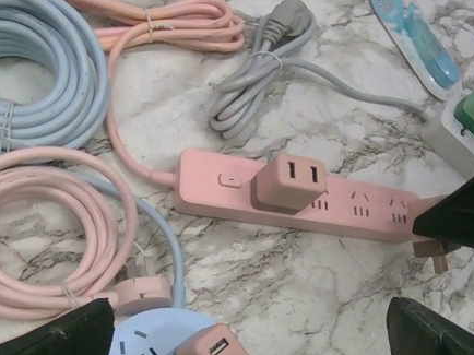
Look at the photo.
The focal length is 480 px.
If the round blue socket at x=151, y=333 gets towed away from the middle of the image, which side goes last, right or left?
right
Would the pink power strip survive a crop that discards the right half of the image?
no
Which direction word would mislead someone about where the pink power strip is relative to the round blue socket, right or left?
left
